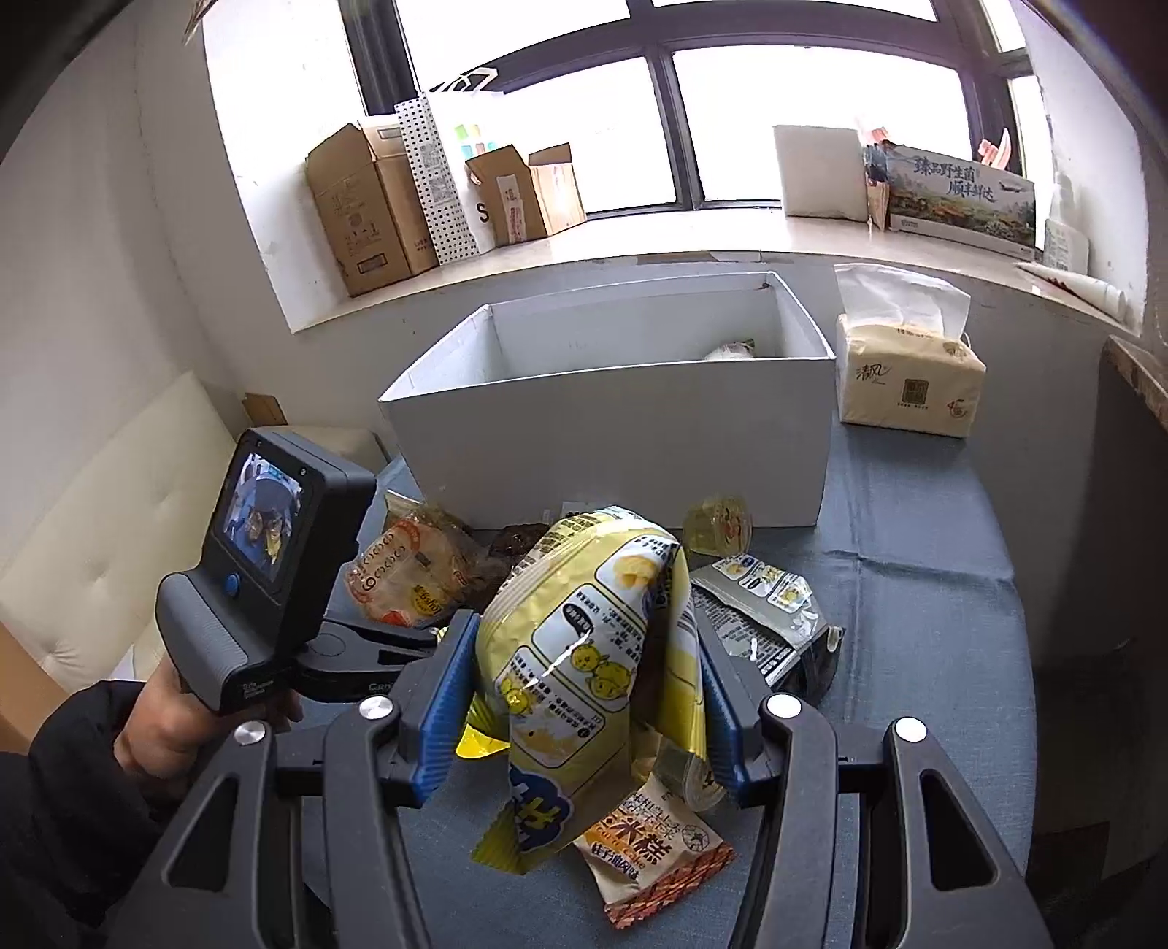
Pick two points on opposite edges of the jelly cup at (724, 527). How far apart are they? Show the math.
Real size ≈ 4.4 cm
Opposite edges: (682, 527), (752, 527)
Size in the image = 752 - 682 = 70 px
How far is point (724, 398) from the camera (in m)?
0.226
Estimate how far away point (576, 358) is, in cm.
44.1
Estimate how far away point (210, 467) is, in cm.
96.1
